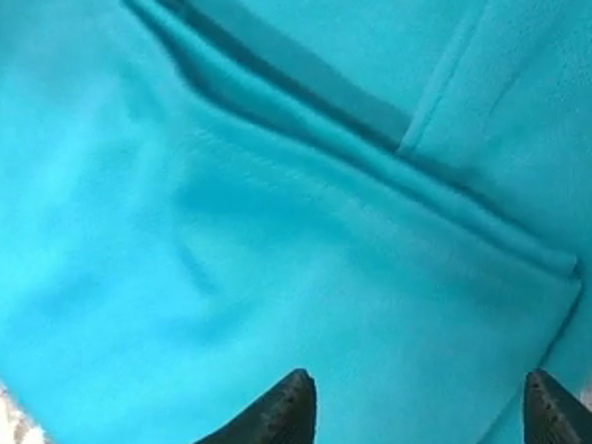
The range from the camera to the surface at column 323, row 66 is 0.217m.
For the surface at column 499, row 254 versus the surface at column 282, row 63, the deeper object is the surface at column 282, row 63.
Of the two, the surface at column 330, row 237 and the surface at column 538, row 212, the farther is the surface at column 330, row 237.
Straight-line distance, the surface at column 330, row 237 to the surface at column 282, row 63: 0.054m.
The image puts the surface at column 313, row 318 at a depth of 0.214m.
